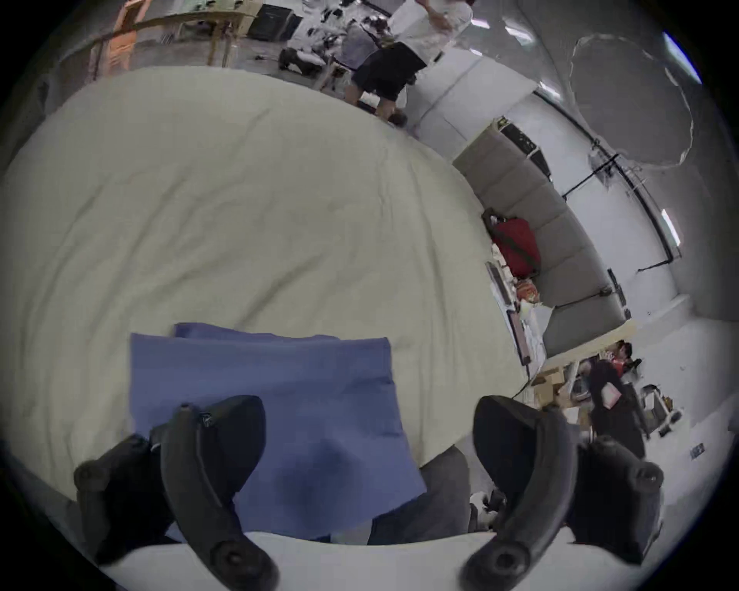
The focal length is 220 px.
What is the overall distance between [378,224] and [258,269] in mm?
218

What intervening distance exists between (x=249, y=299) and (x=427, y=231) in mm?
376

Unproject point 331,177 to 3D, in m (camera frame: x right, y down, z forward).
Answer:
(-0.066, -0.207, 0.345)

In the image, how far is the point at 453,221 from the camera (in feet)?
1.901

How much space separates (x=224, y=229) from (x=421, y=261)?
0.308m

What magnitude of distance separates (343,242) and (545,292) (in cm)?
78.4

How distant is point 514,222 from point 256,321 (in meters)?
0.892

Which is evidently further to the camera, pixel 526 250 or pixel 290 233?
pixel 526 250

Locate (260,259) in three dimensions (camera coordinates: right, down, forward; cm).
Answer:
(-11.5, -3.8, 21.0)

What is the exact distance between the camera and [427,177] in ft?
2.083

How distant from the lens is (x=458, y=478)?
0.759 feet

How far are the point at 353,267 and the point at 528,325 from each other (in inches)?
25.02

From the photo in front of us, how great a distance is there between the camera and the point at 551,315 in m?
0.633

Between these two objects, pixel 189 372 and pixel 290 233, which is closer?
pixel 189 372

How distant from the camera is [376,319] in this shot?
0.869 ft

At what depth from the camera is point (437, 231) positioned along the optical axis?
0.475 m

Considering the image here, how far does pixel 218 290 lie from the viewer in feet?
0.564

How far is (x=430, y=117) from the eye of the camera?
2339 millimetres

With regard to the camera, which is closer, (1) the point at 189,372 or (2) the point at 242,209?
(1) the point at 189,372

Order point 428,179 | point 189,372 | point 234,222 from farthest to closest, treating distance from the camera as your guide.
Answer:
point 428,179, point 234,222, point 189,372

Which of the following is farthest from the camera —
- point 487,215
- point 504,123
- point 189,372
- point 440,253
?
point 504,123

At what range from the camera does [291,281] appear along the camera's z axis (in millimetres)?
221

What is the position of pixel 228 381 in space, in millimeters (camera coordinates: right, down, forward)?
(-97, 59, 123)
